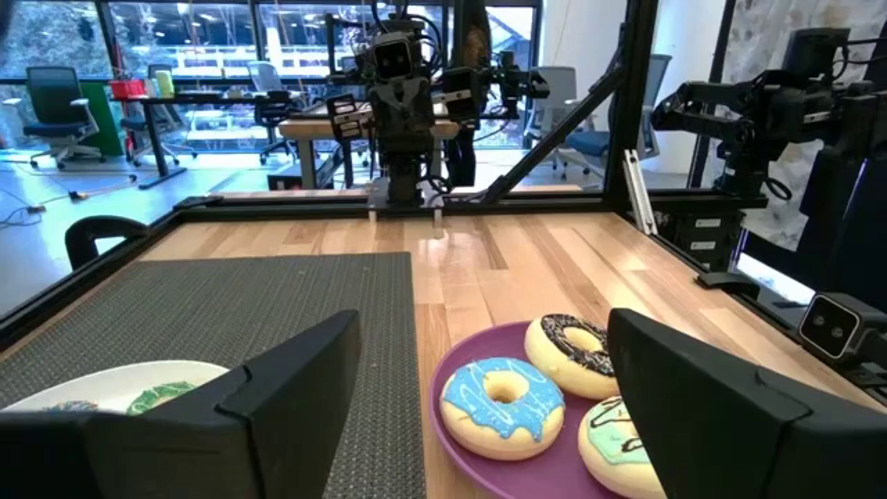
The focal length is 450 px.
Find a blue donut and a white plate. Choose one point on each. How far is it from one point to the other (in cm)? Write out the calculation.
Blue donut: at (524, 413), depth: about 28.1 cm
White plate: at (112, 387), depth: about 32.6 cm
Offset across the image: about 29.4 cm
Depth offset = 32.6 - 28.1 = 4.5 cm
Distance = sqrt(offset across the image^2 + depth offset^2) = sqrt(29.4^2 + 4.5^2) = 29.7 cm
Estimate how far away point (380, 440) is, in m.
0.30
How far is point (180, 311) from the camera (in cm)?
45.8
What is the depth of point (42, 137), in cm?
402.7
